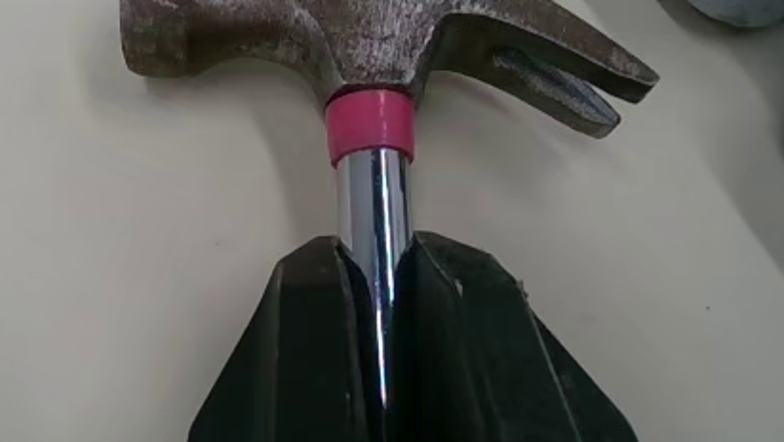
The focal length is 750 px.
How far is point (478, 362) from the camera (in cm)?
6.8
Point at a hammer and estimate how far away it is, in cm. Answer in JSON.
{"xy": [358, 12], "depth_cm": 10.4}
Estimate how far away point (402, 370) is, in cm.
8.7
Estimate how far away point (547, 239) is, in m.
0.115
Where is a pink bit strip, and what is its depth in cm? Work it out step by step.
Pixel: (368, 119)
Opposite edges: (328, 129), (414, 122)
Apparent size = sqrt((414 - 328)^2 + (129 - 122)^2) = 86 px
Actual size ≈ 1.2 cm
Depth = focal length * actual size / apparent size = 750 * 1.2 / 86 = 10.5 cm
